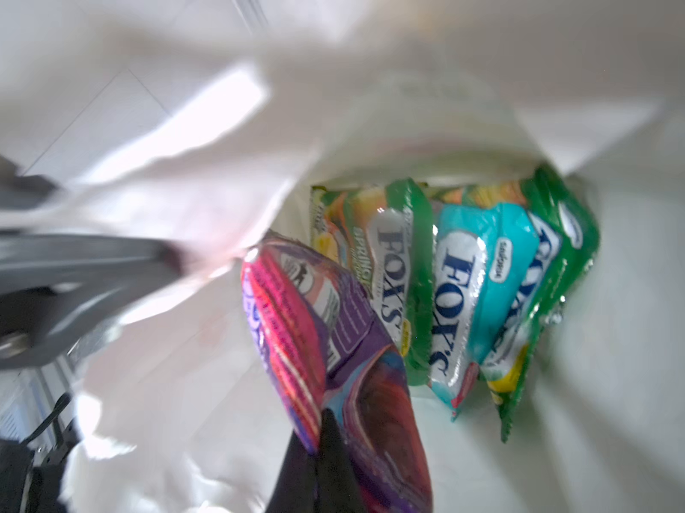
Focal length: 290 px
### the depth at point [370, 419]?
approximately 93 millimeters

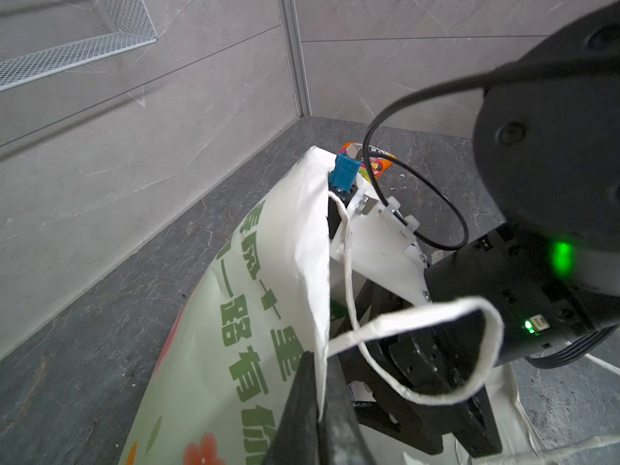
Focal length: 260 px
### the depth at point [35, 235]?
approximately 421 millimeters

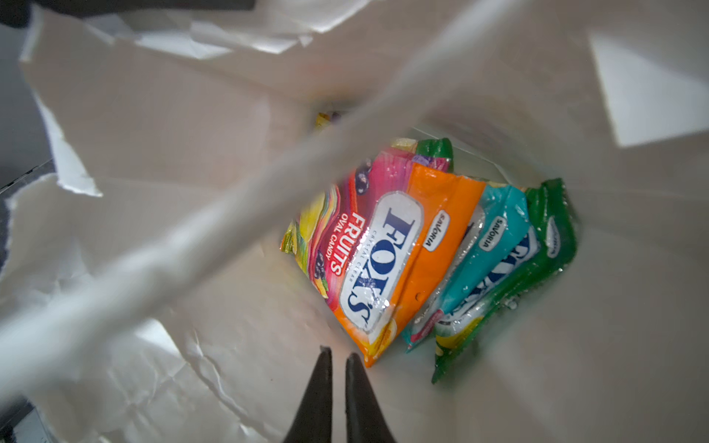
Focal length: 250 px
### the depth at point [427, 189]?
approximately 141 millimeters

